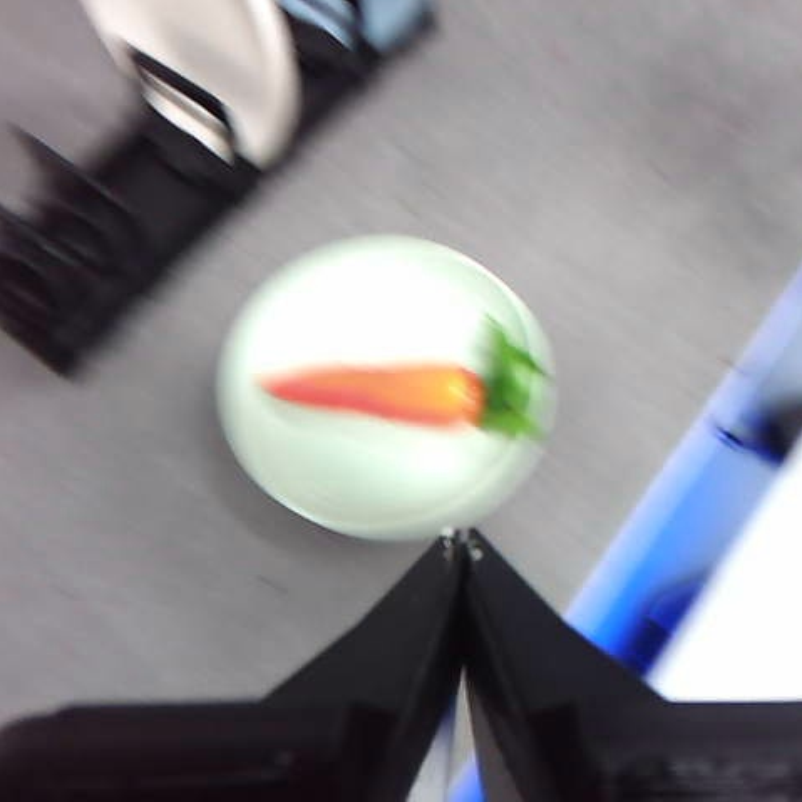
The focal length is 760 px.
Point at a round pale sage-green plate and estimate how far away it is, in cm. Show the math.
Position in the image: (375, 298)
Edge pixels: (385, 236), (385, 538)
Size in the image = 538 - 236 = 302 px
True size ≈ 20.5 cm
Depth = focal length × true size / size in the image = 760 × 20.5 / 302 = 51.6 cm
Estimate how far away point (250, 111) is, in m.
0.526
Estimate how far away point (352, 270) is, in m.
0.518
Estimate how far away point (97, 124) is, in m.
0.615
